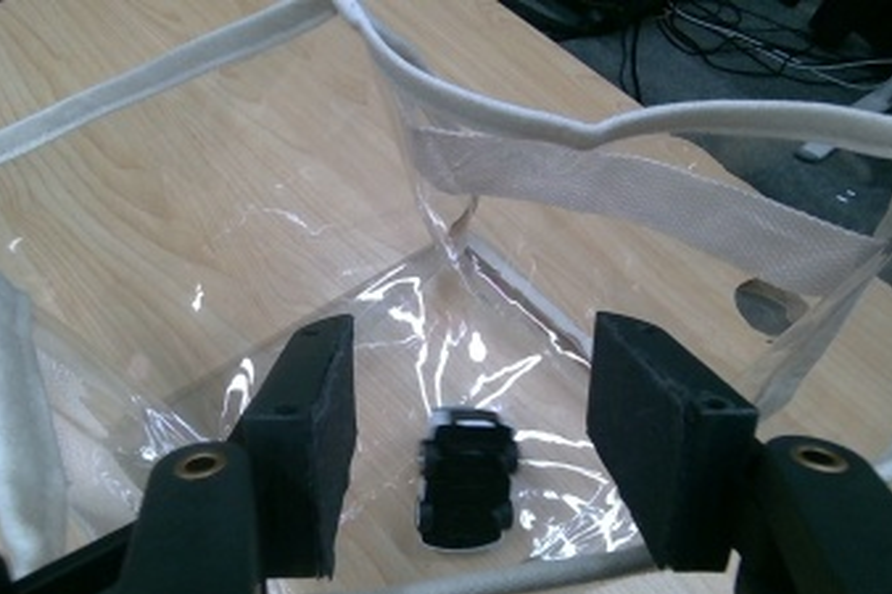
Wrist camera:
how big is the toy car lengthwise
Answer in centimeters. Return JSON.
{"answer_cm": 6.1}
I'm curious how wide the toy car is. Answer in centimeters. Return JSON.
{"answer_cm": 3.7}
